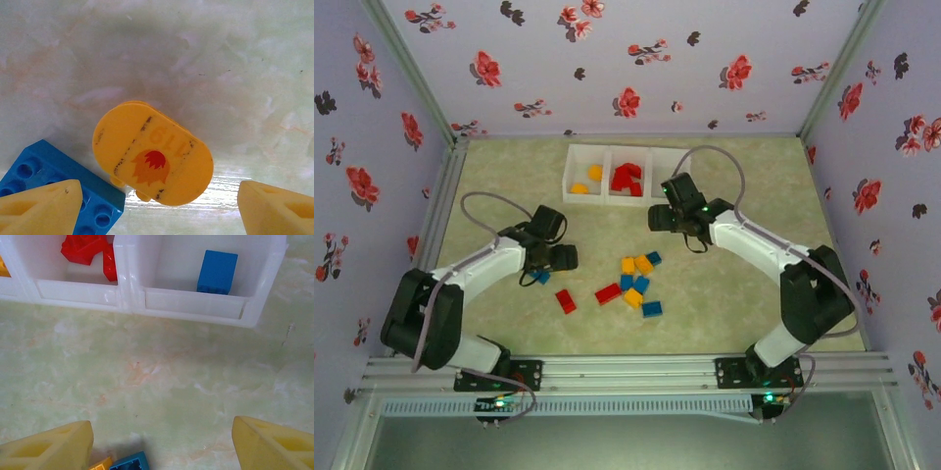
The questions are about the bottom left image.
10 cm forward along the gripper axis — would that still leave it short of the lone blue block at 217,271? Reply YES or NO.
YES.

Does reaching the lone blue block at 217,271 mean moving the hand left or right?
Right.

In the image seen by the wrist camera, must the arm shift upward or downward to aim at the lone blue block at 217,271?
Up.

